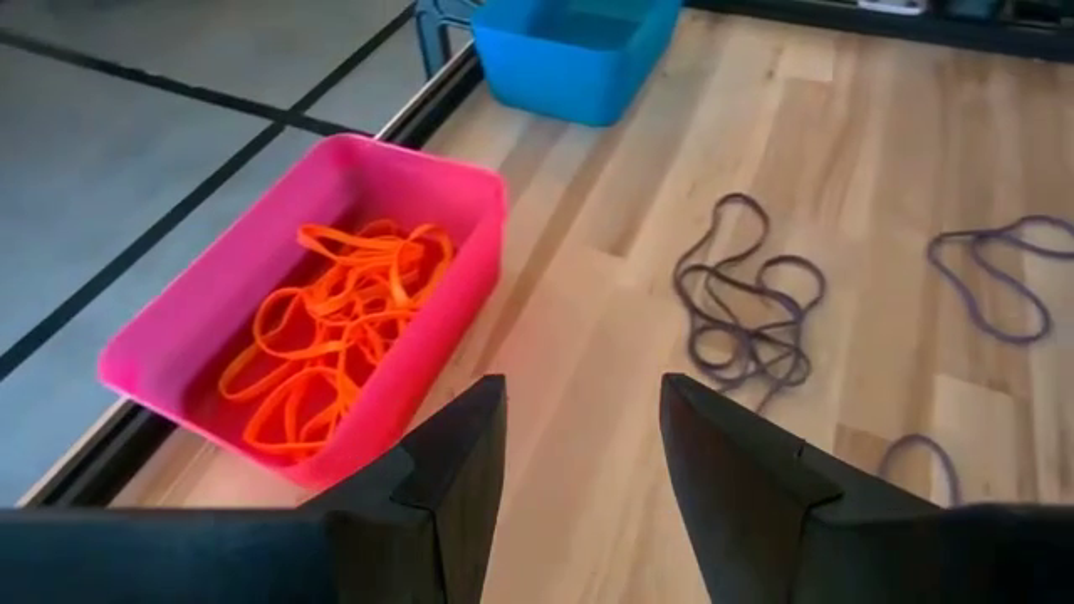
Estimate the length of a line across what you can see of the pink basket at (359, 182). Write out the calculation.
True size ≈ 18.8 cm
Edge pixels: (221, 443), (403, 149)
Apparent size = √((403 - 221)² + (443 - 149)²) = 346 px
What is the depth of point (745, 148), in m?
0.400
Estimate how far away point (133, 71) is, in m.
2.218
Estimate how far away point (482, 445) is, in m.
0.078
